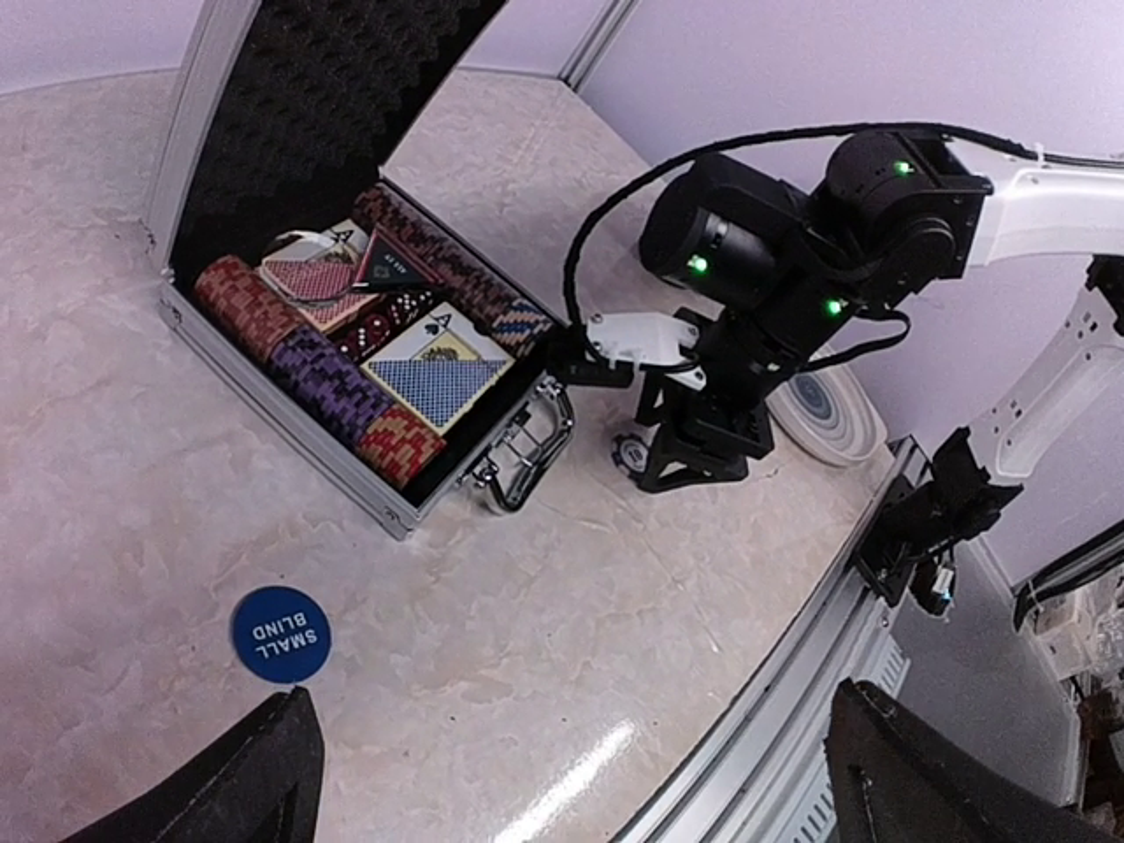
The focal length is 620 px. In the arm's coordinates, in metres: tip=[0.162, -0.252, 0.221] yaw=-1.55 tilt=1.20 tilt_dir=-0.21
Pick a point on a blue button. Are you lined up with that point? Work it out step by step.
Blue button: at (278, 627)
Where the gripper would land if lowered straight down: (342, 791)
Gap right in the picture ≈ -0.041 m
Gap up in the picture ≈ 0.073 m
Picture right, in the arm's axes = (cos(yaw), sin(yaw)) = (cos(-1.55), sin(-1.55)) = (0.021, -1.000)
Picture up, in the arm's axes = (-sin(yaw), cos(yaw)) = (1.000, 0.021)
Move = gap right × picture right + gap up × picture up = -0.041 × (0.021, -1.000) + 0.073 × (1.000, 0.021) = (0.072, 0.043) m
Target = tip + move = (0.162, -0.252) + (0.072, 0.043) = (0.234, -0.209) m
Distance to move = √(0.072² + 0.043²) = 0.084 m
Lined up (within 0.02 m)? 0.084 ≥ 0.02, so no
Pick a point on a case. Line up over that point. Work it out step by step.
Case: at (299, 92)
Where the gripper would land if lowered straight down: (342, 791)
Gap right in the picture ≈ -0.120 m
Gap up in the picture ≈ 0.290 m
Picture right, in the arm's axes = (cos(yaw), sin(yaw)) = (cos(-1.55), sin(-1.55)) = (0.021, -1.000)
Picture up, in the arm's axes = (-sin(yaw), cos(yaw)) = (1.000, 0.021)
Move = gap right × picture right + gap up × picture up = -0.120 × (0.021, -1.000) + 0.290 × (1.000, 0.021) = (0.287, 0.126) m
Target = tip + move = (0.162, -0.252) + (0.287, 0.126) = (0.449, -0.126) m
Distance to move = √(0.287² + 0.126²) = 0.313 m
Lined up before the move (within 0.02 m)? 0.313 ≥ 0.02, so no
